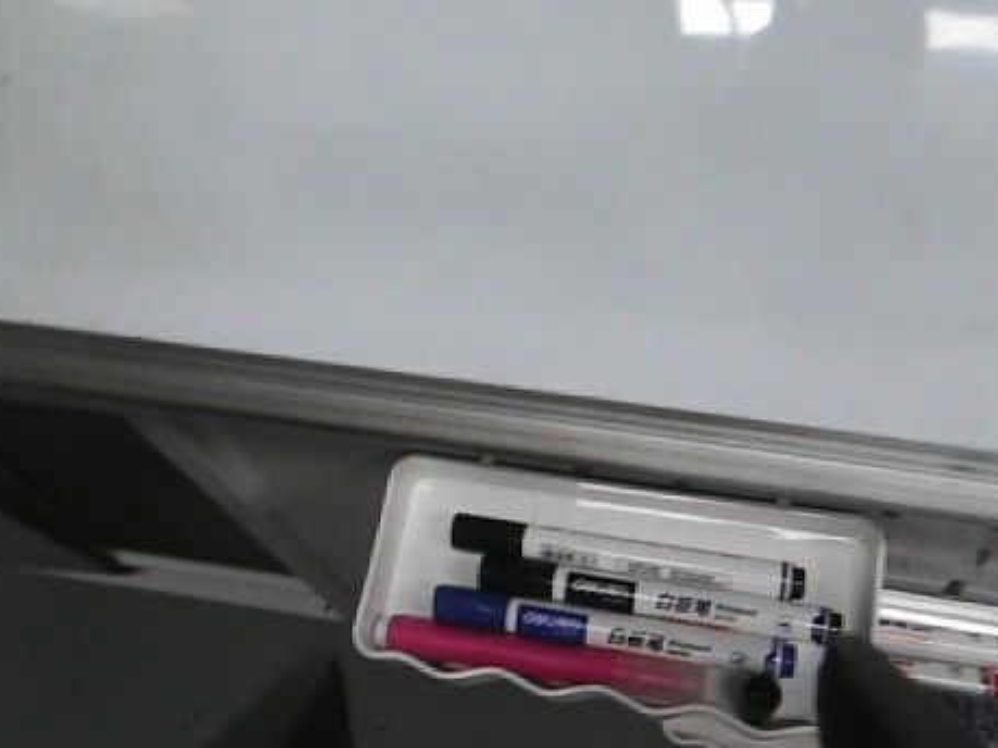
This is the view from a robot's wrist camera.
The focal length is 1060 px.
Operator: Where, right or left, would the whiteboard @ column 896, row 185 be in a top-bottom flipped copy of the picture?
Robot: right
Operator: If a spotlight crossed the photo starting at the right edge, would it light the white tray @ column 840, row 549 before or after lighting the centre?
Robot: before
